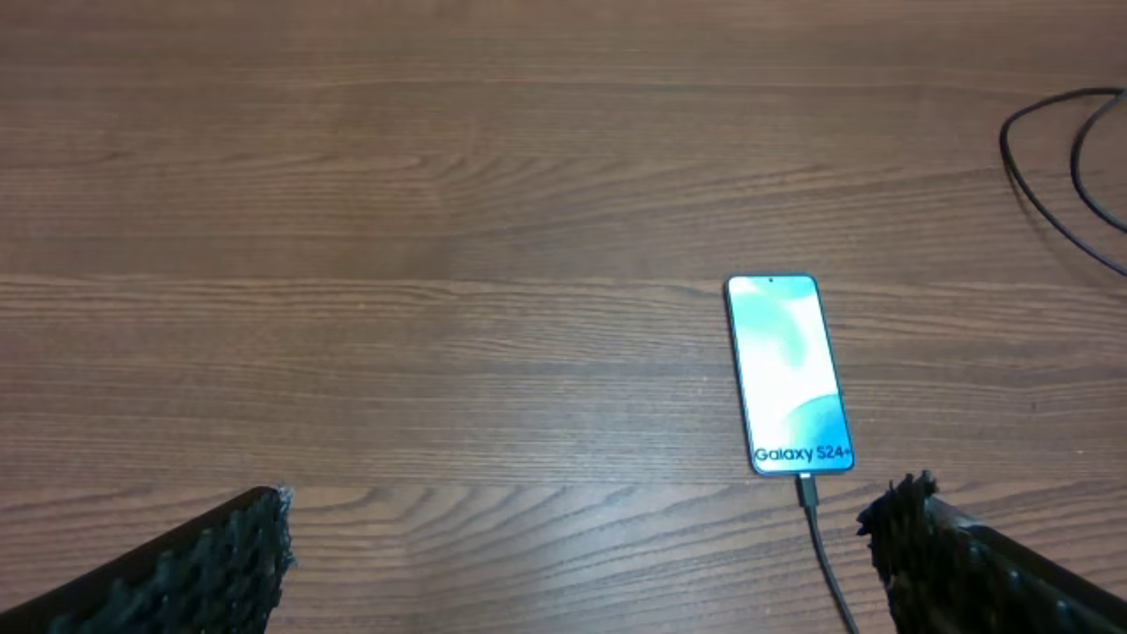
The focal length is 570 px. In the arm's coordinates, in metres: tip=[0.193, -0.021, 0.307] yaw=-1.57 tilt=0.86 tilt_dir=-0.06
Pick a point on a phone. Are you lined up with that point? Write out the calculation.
Phone: pixel (800, 442)
Where the gripper would land if lowered vertically: (531, 551)
Offset right in the image ≈ 0.194 m
Offset up in the image ≈ 0.075 m
Image right, in the arm's axes = (cos(yaw), sin(yaw)) = (cos(-1.57), sin(-1.57)) = (0.001, -1.000)
Image up, in the arm's axes = (-sin(yaw), cos(yaw)) = (1.000, 0.001)
Move = offset right × image right + offset up × image up = 0.194 × (0.001, -1.000) + 0.075 × (1.000, 0.001) = (0.075, -0.194) m
New position = tip + move = (0.193, -0.021) + (0.075, -0.194) = (0.268, -0.215) m
Distance to move = √(0.075² + (-0.194)²) = 0.208 m
Lined up (within 0.02 m)? 0.208 ≥ 0.02, so no
